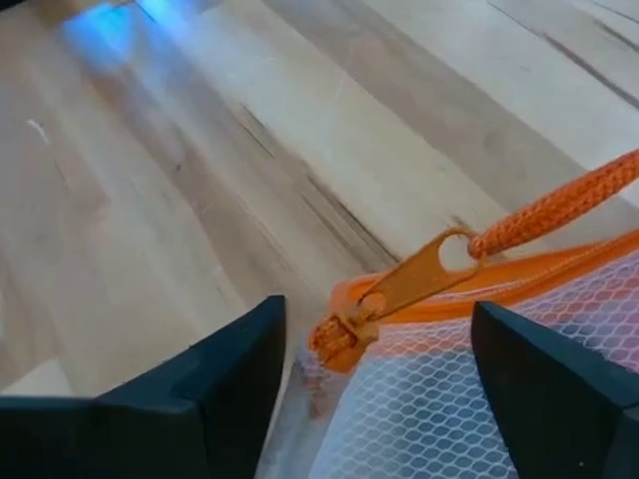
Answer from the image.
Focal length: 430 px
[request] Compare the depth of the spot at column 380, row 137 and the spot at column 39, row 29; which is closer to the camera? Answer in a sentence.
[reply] Between the spot at column 380, row 137 and the spot at column 39, row 29, the one that comes first in depth is the spot at column 380, row 137.
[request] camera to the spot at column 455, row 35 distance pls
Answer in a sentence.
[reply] The z-distance from the camera to the spot at column 455, row 35 is 23.5 cm.
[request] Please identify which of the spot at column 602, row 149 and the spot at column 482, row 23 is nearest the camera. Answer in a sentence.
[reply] Checking the spot at column 602, row 149 against the spot at column 482, row 23, the one with less depth is the spot at column 602, row 149.
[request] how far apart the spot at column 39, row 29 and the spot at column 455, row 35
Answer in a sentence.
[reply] The real-world distance between the spot at column 39, row 29 and the spot at column 455, row 35 is approximately 24.5 cm.
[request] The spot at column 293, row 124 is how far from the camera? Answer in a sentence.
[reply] The estimated depth of the spot at column 293, row 124 from the camera is 21.4 cm.
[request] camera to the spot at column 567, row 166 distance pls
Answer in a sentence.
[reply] The camera sees the spot at column 567, row 166 at a depth of 18.9 cm.
